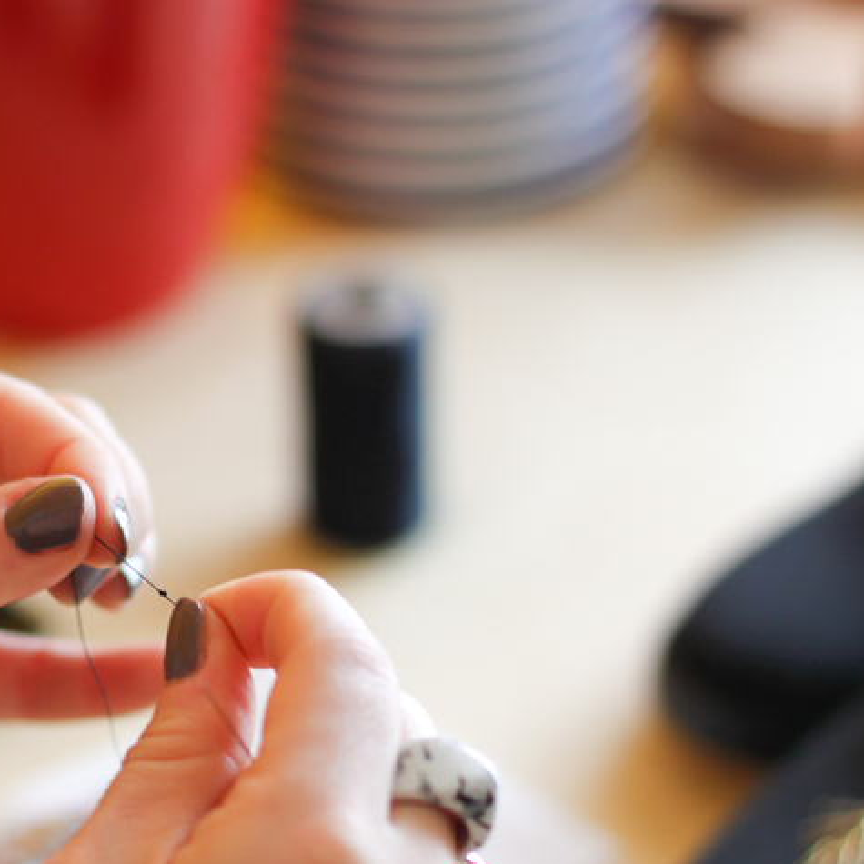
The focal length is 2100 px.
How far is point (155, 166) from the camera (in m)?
0.59
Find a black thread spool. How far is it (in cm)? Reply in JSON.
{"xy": [364, 410], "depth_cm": 51.1}
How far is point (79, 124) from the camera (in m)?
0.57
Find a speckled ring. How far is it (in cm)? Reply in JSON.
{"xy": [450, 786], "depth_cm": 29.4}
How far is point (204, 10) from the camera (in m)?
0.57
